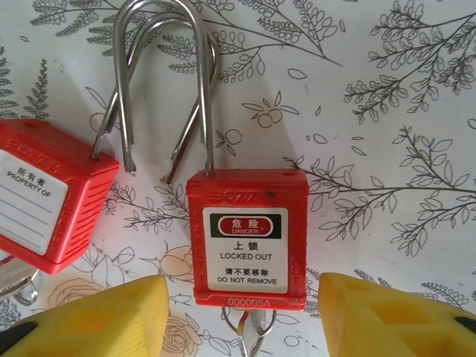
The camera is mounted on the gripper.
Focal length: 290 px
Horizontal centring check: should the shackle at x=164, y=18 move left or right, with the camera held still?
right
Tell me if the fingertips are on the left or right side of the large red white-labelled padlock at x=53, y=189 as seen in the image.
right
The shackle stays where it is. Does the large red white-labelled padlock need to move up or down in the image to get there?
up
